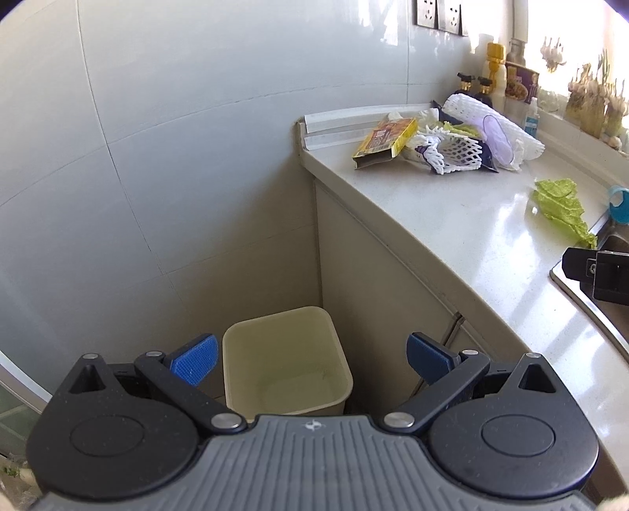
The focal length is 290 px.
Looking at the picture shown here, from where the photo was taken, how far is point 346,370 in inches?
18.56

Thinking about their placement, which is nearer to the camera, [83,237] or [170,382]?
[170,382]

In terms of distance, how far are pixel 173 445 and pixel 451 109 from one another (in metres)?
0.568

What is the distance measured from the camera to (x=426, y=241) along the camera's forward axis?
0.879ft

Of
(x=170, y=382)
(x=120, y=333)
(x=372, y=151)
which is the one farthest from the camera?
(x=120, y=333)

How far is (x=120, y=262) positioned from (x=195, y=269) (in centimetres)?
16.2

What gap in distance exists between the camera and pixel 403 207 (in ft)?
1.042

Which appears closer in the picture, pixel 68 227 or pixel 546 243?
pixel 546 243

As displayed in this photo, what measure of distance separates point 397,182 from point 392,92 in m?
0.275

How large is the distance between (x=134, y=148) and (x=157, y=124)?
54mm

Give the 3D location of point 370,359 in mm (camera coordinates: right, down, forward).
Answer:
(120, 205, 573)

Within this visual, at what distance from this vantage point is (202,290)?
0.597 metres

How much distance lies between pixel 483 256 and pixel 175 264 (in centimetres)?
52.8

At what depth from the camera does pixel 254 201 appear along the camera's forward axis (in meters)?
0.527

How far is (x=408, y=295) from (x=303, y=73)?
395 mm

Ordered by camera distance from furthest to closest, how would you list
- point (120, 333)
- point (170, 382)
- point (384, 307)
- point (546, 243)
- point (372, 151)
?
point (120, 333) > point (384, 307) > point (372, 151) > point (546, 243) > point (170, 382)

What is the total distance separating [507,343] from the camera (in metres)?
0.185

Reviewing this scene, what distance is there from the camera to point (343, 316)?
0.649 meters

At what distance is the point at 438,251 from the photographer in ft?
0.837

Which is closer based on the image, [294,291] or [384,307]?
[384,307]

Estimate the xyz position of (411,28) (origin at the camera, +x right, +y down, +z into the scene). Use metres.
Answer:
(0.199, -0.473, 0.405)

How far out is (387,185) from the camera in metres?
0.361

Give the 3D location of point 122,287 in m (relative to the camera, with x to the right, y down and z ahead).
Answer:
(-0.399, 0.052, 0.500)
